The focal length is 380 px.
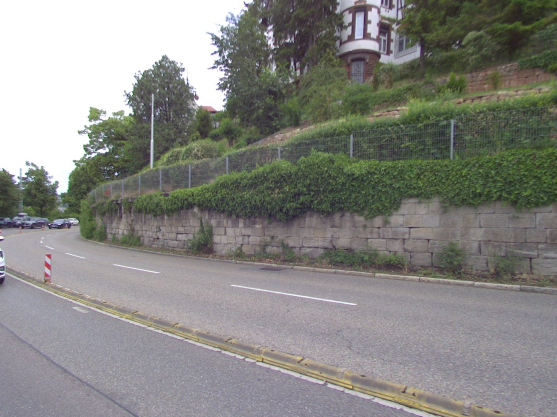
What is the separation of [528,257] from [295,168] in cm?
594

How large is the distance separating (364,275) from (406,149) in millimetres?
3480

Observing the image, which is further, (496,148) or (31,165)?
(31,165)

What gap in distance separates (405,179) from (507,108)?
8.73 feet

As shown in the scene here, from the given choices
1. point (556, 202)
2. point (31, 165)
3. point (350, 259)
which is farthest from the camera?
point (31, 165)

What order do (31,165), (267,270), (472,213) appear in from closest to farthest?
(472,213) → (267,270) → (31,165)

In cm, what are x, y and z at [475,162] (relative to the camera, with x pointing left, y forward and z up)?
(-444, 912, 100)

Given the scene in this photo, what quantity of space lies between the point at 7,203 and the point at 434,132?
6143 cm

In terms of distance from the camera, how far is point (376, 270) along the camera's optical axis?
10.1 metres

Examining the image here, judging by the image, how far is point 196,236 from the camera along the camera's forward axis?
1453 centimetres

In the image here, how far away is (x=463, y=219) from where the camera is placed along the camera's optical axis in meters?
9.17

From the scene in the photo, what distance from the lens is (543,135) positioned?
8.71m

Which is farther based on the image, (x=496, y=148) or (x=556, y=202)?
(x=496, y=148)

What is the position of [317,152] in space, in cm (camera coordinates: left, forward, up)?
(-114, 1158, 164)

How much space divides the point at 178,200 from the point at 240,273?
6.02m

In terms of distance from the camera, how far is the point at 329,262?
434 inches

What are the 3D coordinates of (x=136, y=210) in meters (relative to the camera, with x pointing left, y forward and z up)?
(7.29, 18.90, -0.12)

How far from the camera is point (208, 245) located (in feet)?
47.1

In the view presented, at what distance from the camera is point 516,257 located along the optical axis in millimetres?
8475

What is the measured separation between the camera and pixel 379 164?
10307 millimetres

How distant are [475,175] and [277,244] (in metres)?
5.83

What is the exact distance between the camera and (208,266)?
12662mm

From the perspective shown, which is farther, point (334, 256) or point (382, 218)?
point (334, 256)
